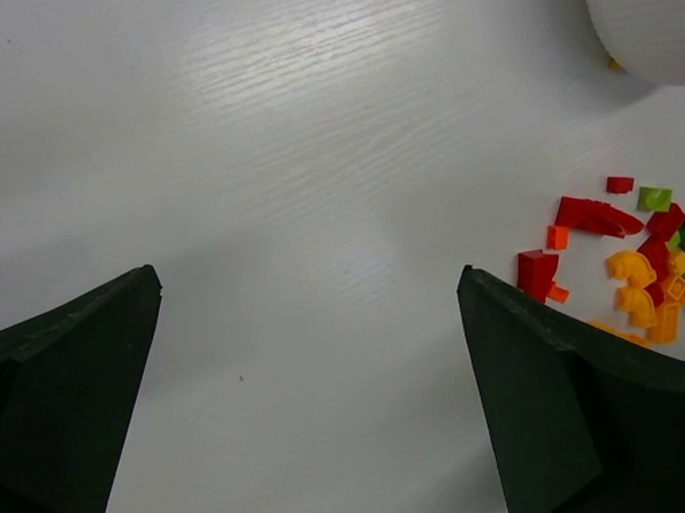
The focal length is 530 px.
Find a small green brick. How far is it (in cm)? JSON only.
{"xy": [654, 200], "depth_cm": 36.8}
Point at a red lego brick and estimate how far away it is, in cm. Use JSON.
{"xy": [664, 224], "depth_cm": 37.3}
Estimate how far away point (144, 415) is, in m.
0.269
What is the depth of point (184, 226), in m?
0.261
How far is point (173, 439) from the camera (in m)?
0.277
